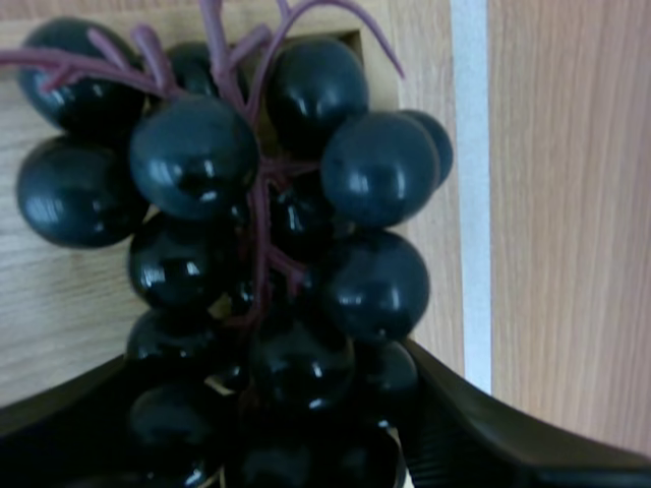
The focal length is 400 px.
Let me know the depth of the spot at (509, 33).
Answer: 11.9 cm.
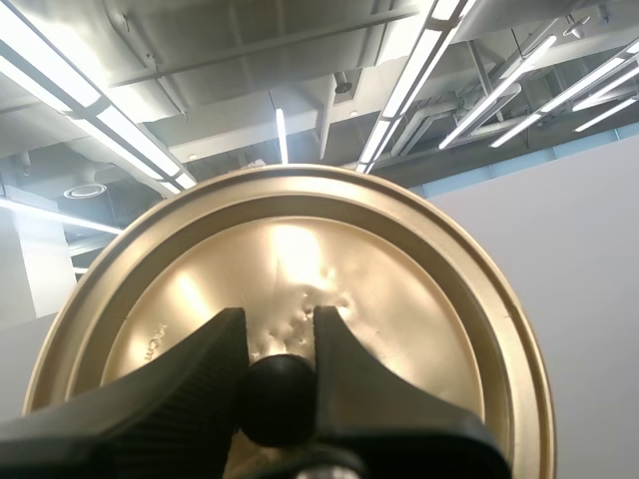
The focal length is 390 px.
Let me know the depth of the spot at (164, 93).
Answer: 230.0 cm.
